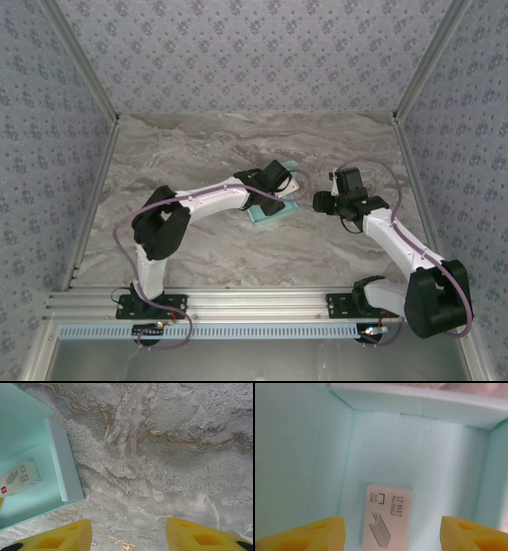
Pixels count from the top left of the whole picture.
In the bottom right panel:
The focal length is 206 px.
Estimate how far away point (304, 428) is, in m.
0.110
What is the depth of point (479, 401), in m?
0.100
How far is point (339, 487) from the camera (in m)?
0.158
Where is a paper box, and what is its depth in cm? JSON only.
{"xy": [428, 456], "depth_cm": 14.7}
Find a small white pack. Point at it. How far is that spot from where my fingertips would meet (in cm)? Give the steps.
Where the fingertips would meet: pixel (392, 528), depth ≈ 9.3 cm
Small white pack: pixel (386, 532), depth ≈ 13.6 cm
Ahead = object depth − fingertip depth = 13.6 − 9.3 = 4.3 cm
Right of the fingertips ≈ -0.4 cm
Down from the fingertips ≈ 1.9 cm
Total distance = √(ahead² + right² + down²) = √(4.3² + (-0.4)² + 1.9²) = 4.7 cm
